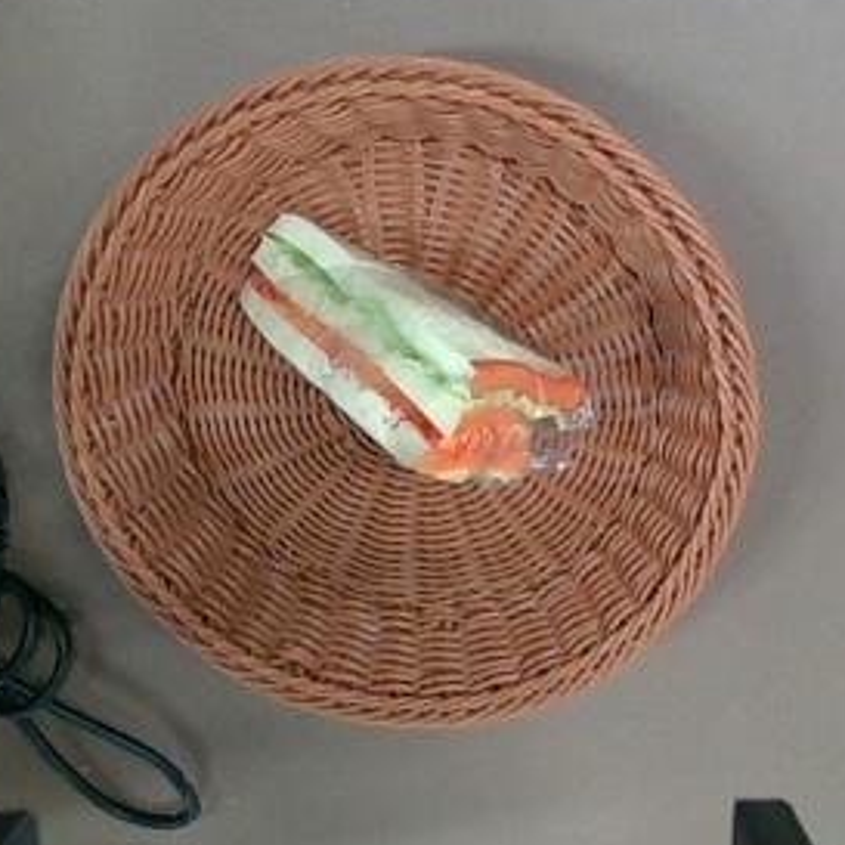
If the hand sits mid-frame, which side of it, right or left, has more room to spare because of the round reddish-brown wicker basket at [181, 509]?
=> Right
Tapping the round reddish-brown wicker basket at [181, 509] on its left edge sends it which way, toward the centre or away from the centre of the image?
=> Toward the centre
